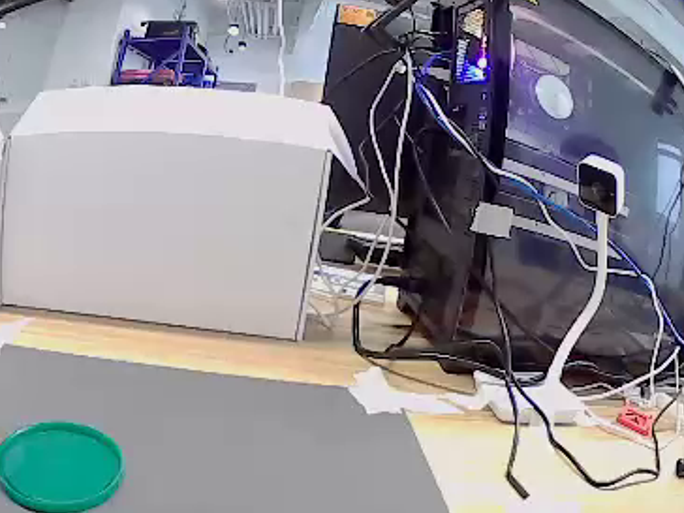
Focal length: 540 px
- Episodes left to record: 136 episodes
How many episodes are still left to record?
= 136 episodes
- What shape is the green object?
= The green object is round, like a shallow dish or lid.
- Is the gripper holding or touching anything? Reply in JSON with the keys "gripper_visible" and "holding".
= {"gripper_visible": false, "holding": null}
- For the log: distance between the round green lid near (61, 466) and the spot at pixel (111, 123) (centimetres)? Leave out the unit.
= 32.7
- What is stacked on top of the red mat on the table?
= The mat is grey, not red.
